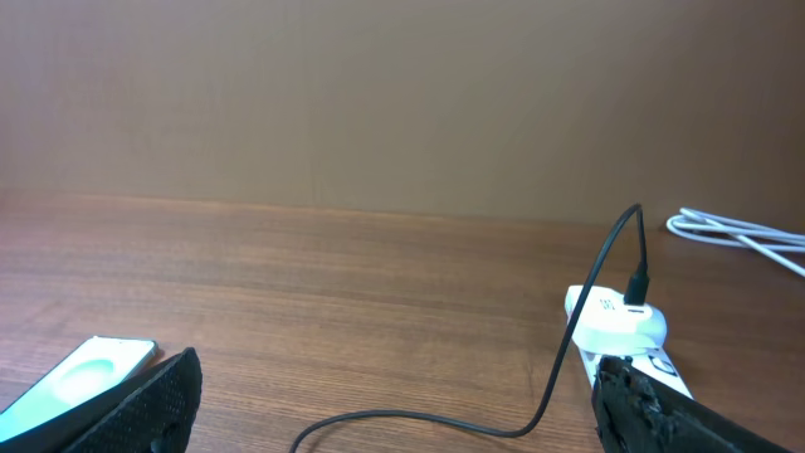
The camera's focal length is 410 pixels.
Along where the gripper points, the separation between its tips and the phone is 19.0cm.
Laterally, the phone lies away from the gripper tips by 24.8cm left.
